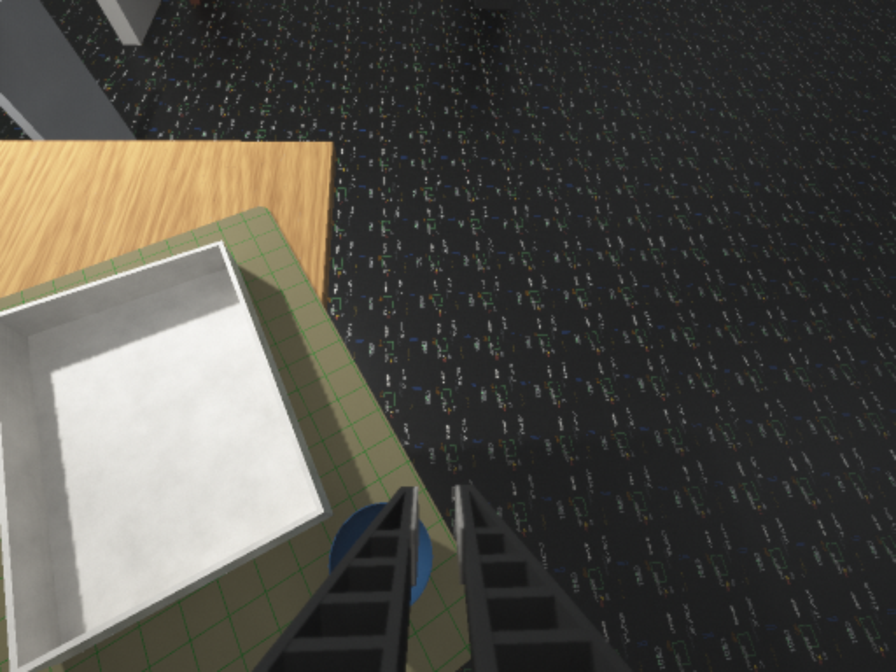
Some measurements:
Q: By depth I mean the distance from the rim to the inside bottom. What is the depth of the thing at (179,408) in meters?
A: 0.044
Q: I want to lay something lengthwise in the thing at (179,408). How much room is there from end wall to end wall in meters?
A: 0.351
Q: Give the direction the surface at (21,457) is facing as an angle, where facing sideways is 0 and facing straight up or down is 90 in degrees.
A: 0
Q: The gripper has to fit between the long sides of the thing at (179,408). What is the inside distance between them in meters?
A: 0.243
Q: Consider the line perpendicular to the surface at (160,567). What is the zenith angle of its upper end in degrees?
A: 0
